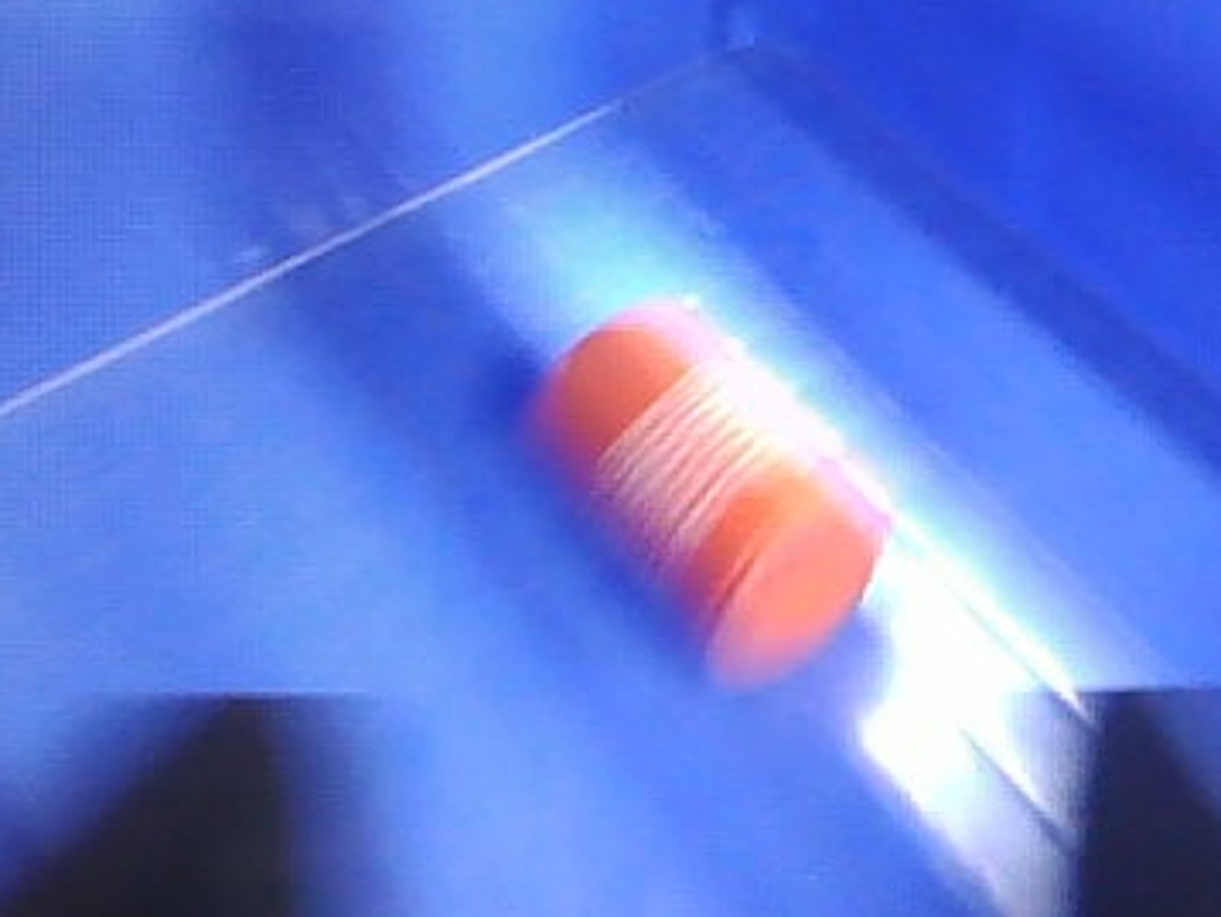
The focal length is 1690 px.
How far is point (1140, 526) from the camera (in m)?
0.39
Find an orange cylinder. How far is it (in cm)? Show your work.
Position in the image: (694, 451)
Endpoints: (605, 326), (833, 632)
Apparent size = √((833 - 605)² + (632 - 326)²) = 382 px
Real size ≈ 8.7 cm
Depth = focal length · real size / apparent size = 1690 · 8.7 / 382 = 38.5 cm
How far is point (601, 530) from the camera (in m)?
0.40
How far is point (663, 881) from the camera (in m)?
0.35
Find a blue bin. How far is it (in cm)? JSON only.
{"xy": [179, 59], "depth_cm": 42.1}
